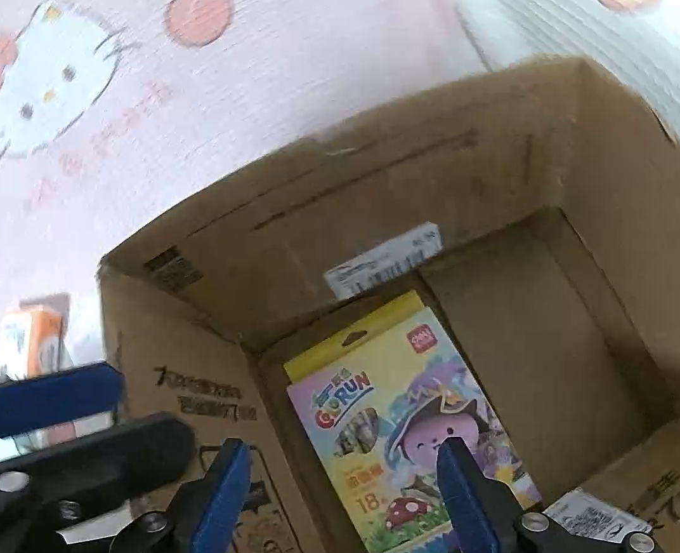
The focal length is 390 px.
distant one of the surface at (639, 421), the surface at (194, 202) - The surface at (639, 421).
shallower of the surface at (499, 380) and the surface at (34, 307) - The surface at (499, 380).
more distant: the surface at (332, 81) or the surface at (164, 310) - The surface at (332, 81).
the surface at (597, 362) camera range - 22.7 centimetres.
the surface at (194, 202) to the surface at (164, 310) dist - 6.4 centimetres.
